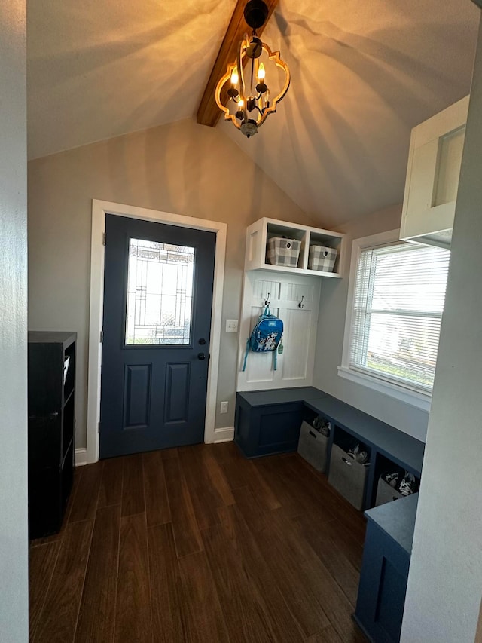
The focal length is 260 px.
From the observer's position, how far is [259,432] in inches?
93.0

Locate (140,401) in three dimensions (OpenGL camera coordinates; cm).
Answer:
(-89, -71, -230)

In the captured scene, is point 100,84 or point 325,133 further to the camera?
point 325,133

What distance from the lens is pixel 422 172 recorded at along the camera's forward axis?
1068 millimetres

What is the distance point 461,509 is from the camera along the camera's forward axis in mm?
674

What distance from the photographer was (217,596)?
1253mm

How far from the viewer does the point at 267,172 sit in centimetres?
251

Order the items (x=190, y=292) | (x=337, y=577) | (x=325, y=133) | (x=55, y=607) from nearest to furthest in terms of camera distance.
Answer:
(x=55, y=607) < (x=337, y=577) < (x=325, y=133) < (x=190, y=292)

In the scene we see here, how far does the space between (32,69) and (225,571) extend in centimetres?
267

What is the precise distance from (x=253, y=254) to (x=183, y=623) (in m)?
2.32

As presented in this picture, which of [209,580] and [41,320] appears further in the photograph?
[41,320]

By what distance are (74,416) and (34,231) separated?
137cm

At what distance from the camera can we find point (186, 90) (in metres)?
1.84

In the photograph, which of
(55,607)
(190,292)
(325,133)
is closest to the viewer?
(55,607)

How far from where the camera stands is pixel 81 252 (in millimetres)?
2006

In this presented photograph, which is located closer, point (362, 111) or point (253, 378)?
point (362, 111)

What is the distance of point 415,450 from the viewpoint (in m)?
1.75

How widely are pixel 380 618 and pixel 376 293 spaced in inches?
78.1

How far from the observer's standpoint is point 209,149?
90.4 inches

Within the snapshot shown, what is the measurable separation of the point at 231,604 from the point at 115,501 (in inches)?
39.0

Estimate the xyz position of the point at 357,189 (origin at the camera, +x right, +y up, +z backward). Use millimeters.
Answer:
(940, 1065, -2100)

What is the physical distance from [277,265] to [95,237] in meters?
1.48

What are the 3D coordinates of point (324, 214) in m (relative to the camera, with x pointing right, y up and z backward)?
(0.83, 1.06, -2.57)
